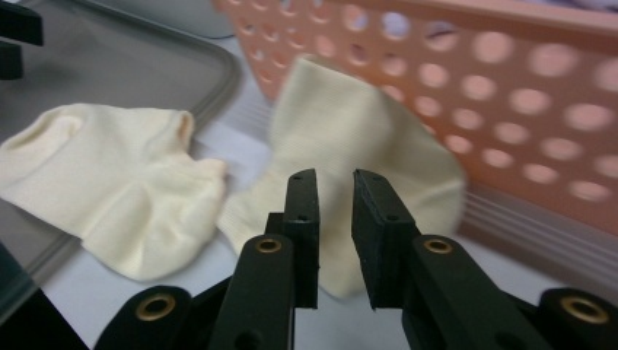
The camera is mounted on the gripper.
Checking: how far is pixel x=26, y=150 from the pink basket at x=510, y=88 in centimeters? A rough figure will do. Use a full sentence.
The Euclidean distance from pixel x=26, y=150 to the pink basket at x=510, y=88 measures 25 cm.
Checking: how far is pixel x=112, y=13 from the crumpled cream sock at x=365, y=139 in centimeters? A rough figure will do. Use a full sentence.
The Euclidean distance from pixel x=112, y=13 to the crumpled cream sock at x=365, y=139 measures 30 cm.
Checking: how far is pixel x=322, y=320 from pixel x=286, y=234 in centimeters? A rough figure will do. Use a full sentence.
The Euclidean distance from pixel x=322, y=320 to pixel x=286, y=234 measures 6 cm.
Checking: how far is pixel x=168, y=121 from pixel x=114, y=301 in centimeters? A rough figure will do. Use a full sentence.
The Euclidean distance from pixel x=168, y=121 to pixel x=114, y=301 measures 9 cm.
